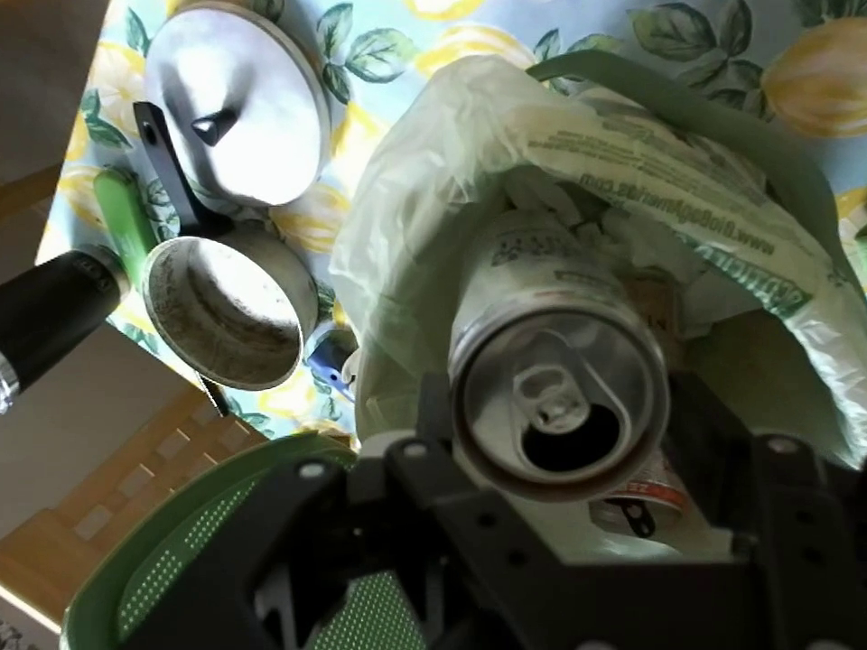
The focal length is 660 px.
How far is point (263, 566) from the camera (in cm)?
9.2
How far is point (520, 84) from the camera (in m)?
0.279
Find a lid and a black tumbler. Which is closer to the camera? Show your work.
Lid: pixel (239, 109), depth: about 51.3 cm
Black tumbler: pixel (23, 326), depth: about 58.8 cm
Comparison: 51.3 < 58.8
Answer: lid
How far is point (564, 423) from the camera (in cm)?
16.3
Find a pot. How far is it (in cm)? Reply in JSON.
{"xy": [228, 311], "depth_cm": 67.6}
